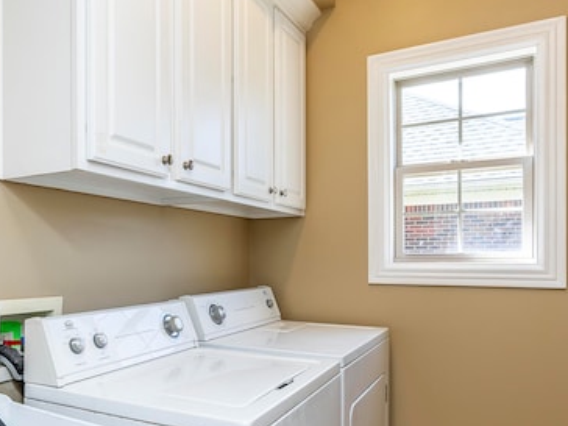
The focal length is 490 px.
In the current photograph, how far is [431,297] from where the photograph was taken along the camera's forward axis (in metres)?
2.31

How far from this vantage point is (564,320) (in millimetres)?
2123

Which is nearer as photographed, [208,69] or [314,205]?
[208,69]

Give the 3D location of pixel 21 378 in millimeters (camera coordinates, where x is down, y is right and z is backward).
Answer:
(462, -735, -1236)

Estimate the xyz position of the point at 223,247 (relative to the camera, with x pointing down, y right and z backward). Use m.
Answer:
(0.17, -0.31, -2.43)

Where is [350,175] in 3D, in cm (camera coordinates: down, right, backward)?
(-18, 31, -248)

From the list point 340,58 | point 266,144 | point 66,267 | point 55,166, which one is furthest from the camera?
point 340,58

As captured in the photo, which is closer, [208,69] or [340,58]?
[208,69]

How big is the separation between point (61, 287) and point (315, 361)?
84cm

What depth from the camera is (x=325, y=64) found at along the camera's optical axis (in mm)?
2575

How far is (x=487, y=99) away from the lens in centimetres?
241

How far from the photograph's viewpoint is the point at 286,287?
258 centimetres

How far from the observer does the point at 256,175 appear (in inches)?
79.9

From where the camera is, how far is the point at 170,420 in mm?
1015

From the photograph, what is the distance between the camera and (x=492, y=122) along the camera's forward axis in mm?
2394

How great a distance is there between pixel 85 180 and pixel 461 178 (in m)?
1.73

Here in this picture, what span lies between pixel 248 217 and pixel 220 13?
44.0 inches

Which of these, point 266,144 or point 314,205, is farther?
point 314,205

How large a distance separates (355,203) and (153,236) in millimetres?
1026

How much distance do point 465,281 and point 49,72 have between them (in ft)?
6.08

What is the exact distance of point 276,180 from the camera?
2.21 meters

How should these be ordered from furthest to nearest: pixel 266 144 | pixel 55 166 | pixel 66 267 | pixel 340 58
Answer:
pixel 340 58 > pixel 266 144 > pixel 66 267 > pixel 55 166

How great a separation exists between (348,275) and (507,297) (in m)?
0.67
